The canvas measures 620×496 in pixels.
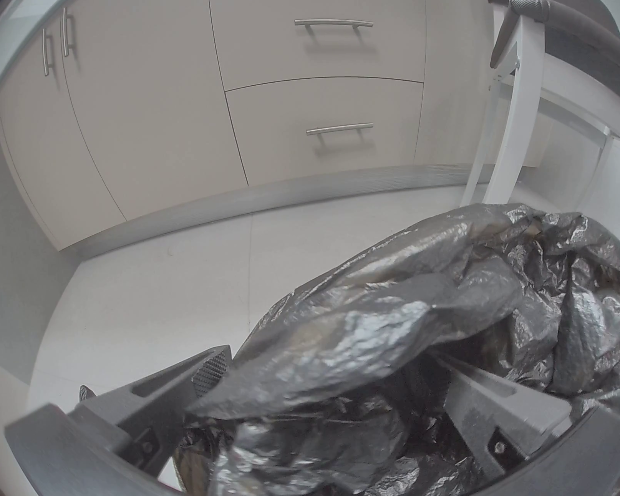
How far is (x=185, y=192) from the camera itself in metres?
0.45

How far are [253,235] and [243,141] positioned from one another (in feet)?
0.77

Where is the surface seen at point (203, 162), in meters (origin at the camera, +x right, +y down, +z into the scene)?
(-0.248, -0.199, 0.413)

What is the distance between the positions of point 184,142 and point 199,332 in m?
0.40

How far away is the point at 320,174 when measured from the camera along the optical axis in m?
0.50

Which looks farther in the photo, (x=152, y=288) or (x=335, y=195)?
(x=335, y=195)

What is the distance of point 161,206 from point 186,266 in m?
0.18

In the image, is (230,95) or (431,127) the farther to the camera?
(431,127)

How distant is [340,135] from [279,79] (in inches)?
7.31

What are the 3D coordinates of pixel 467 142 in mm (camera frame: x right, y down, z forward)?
(487, -336, 469)

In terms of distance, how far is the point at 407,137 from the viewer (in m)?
0.45

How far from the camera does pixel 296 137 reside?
0.42 metres

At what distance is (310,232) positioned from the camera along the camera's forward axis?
0.50 m

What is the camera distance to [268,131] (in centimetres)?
40.0

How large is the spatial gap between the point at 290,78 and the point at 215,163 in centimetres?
24.9

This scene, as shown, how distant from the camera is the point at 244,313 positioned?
35.1 cm

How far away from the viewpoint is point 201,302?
374 millimetres

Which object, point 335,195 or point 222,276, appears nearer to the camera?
point 222,276

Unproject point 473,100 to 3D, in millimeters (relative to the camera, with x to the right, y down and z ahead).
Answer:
(465, -433, 378)

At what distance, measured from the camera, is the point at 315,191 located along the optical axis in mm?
584

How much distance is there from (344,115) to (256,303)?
44.8cm
